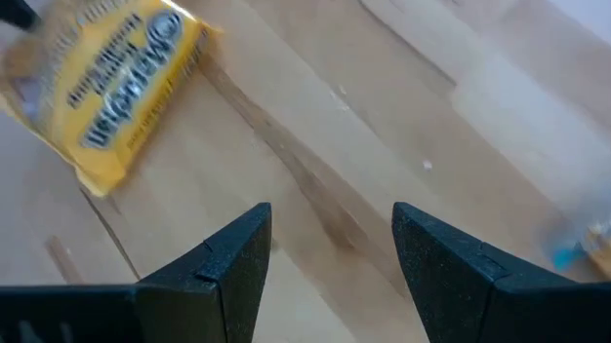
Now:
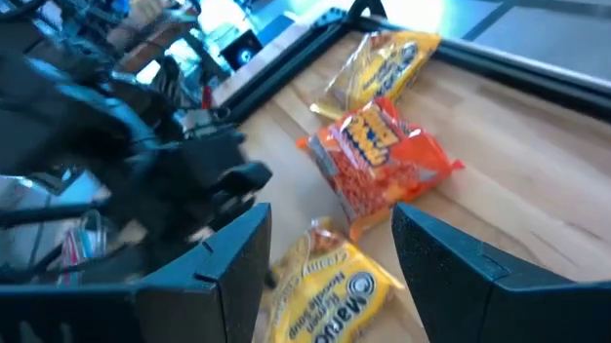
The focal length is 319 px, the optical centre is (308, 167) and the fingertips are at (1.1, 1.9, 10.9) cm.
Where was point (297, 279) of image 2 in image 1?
[72, 32]
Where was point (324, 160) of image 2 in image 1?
out of view
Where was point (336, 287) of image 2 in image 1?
[131, 35]
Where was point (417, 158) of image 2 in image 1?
out of view
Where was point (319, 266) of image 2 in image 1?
[101, 9]
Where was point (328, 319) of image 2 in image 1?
[125, 74]
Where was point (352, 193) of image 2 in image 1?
out of view
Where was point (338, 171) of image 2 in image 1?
out of view
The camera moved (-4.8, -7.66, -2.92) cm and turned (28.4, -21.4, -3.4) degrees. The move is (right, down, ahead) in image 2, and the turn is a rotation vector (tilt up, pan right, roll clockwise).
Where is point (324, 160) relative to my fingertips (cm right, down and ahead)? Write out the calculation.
In image 1: out of view, so can't triangulate
Estimated depth: about 34.1 cm
Right of the camera = (x - centre x) * depth / focal length = (324 - 308) * 34.1 / 319 = 1.7 cm
Down from the camera = (y - centre y) * depth / focal length = (160 - 167) * 34.1 / 319 = -0.7 cm
Offset = (right, down, depth) - fingertips = (1.7, -0.7, 34.1) - (1.1, 1.9, 10.9) = (0.6, -2.6, 23.2) cm
Is that point where the fingertips would close? no
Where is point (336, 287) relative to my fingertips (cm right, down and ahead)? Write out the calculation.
In image 1: (131, 35)
Lens distortion: small
With the camera's turn undone = (131, 35) rotated by (-28.4, 21.4, 3.4) degrees = (276, 201)
Shift in y = 201 - 287 = -86 px
Pixels from centre = 201 - 167 = 34 px
Depth = (focal length * move down - pixels from centre * move ahead) / shift = (319 * (-7.66) - 34 * (-2.92)) / (-86) = (-2443.54 - (-99.28)) / (-86) = -2344.26 / (-86) = 27.3 cm
Right of the camera: about 2.4 cm
Down from the camera: about 10.4 cm
Offset = (right, down, depth) - fingertips = (2.4, 10.4, 27.3) - (1.1, 1.9, 10.9) = (1.3, 8.5, 16.4) cm
Is that point where the fingertips would close? no
